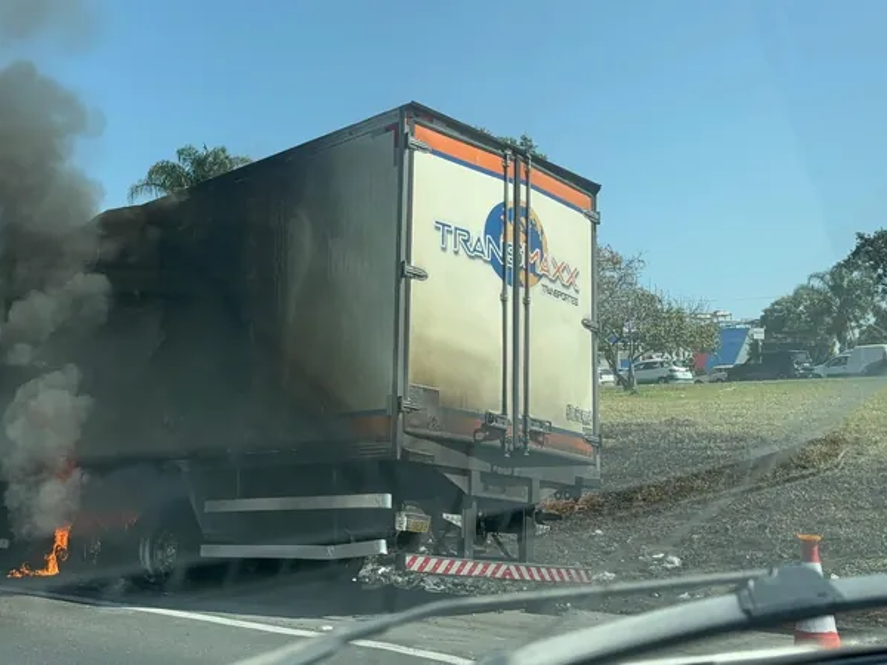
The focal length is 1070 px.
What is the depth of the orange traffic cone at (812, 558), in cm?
230.3
